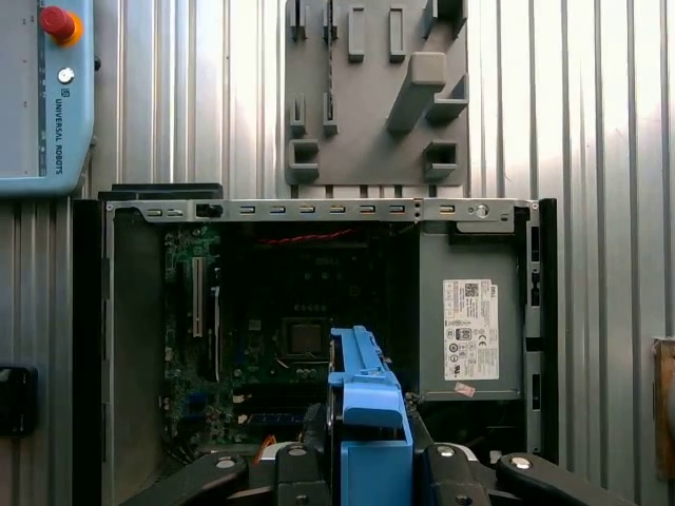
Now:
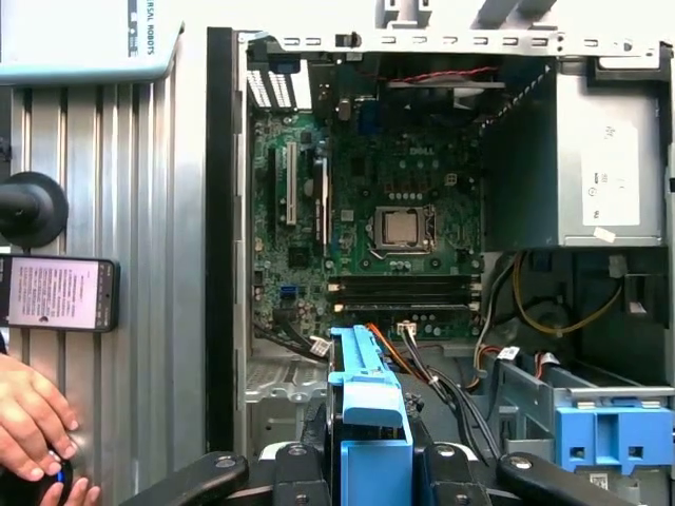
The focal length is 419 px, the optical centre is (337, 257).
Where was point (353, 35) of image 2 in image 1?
[214, 206]
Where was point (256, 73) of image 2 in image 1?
hidden
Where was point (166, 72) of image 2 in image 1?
[76, 187]
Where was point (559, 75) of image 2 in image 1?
[422, 233]
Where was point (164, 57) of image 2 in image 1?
[71, 178]
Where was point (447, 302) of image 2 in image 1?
hidden
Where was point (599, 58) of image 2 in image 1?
[456, 223]
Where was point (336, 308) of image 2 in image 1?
[240, 419]
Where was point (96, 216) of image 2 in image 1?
[14, 323]
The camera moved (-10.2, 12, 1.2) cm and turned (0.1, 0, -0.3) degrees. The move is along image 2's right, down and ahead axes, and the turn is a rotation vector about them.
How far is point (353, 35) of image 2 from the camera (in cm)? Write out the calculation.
In image 1: (214, 206)
Lens distortion: small
Corrected for the turn = (214, 206) rotated by (-0.1, 0, 0.3) degrees = (214, 206)
Parallax in y = 206 - 35 = 171 px
Pixels from centre = 206 - 257 = -51 px
Depth = (focal length * move down - pixels from centre * move ahead) / parallax = (419 * 12 - (-51) * 1.2) / 171 = (5028 - (-61.2)) / 171 = 5089.2 / 171 = 29.8 cm
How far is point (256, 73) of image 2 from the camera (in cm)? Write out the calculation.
In image 1: hidden, so can't triangulate
Estimated depth ~ 35.5 cm
